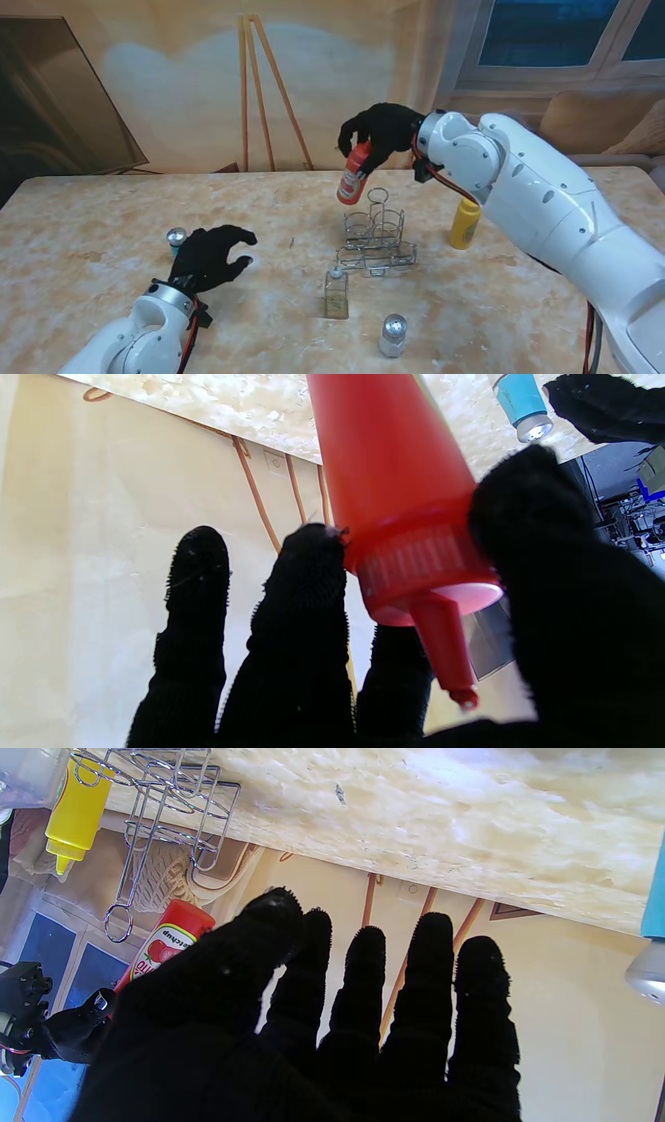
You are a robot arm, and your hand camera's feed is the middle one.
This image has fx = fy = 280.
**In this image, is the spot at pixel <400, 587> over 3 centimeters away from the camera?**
Yep

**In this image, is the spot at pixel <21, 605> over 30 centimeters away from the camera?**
Nope

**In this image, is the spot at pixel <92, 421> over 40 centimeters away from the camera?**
Nope

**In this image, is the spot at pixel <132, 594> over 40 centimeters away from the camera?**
Nope

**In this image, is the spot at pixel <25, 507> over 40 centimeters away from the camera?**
Nope

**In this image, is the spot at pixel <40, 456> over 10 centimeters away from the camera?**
Yep

